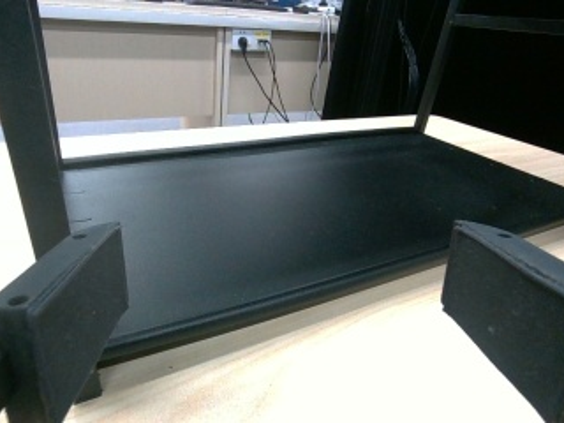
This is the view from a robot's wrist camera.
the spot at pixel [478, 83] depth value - 1166mm
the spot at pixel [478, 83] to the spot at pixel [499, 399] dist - 1215mm
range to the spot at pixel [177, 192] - 248mm
